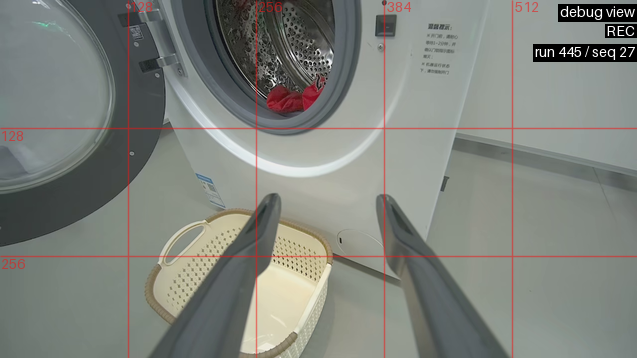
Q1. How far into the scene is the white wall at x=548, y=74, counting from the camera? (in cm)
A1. Approx. 63 cm

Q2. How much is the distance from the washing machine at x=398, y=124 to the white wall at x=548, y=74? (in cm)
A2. Approx. 66 cm

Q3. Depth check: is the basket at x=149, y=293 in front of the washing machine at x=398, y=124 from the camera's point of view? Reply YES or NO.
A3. NO

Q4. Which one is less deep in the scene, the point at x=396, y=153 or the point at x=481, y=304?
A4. The point at x=396, y=153

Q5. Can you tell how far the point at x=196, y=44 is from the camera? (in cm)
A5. Approx. 43 cm

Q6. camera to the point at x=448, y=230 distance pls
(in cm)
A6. Approx. 63 cm

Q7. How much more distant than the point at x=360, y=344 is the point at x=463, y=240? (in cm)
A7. Approx. 16 cm

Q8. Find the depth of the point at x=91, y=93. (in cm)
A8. Approx. 36 cm

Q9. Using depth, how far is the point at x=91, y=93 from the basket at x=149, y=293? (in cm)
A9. Approx. 32 cm

